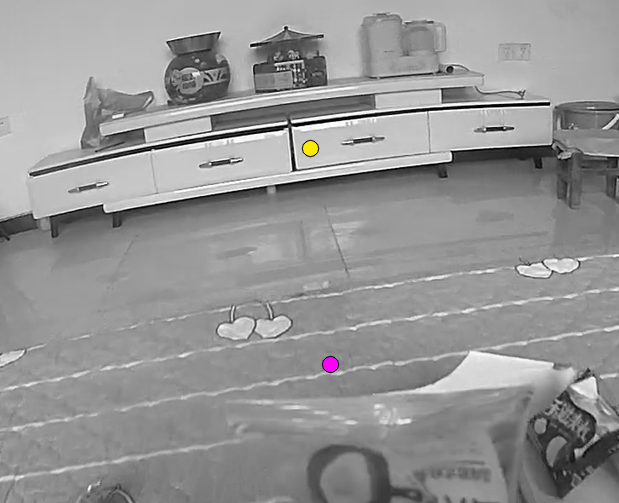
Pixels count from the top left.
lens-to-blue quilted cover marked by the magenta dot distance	49 cm
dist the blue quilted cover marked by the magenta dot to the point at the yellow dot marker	217 cm
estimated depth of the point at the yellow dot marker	260 cm
